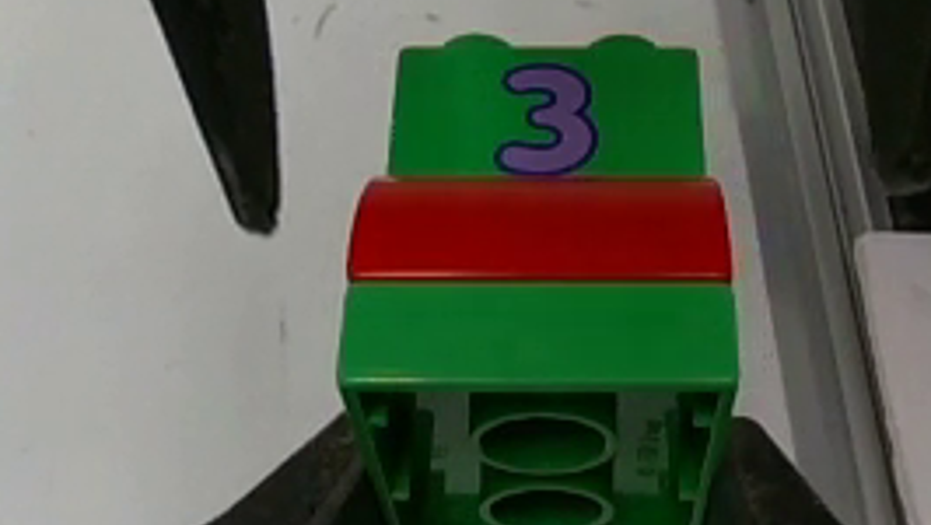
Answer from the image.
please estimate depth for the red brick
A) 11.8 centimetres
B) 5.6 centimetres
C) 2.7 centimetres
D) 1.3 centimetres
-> A
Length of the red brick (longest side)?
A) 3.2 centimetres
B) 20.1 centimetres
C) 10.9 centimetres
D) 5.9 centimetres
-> A
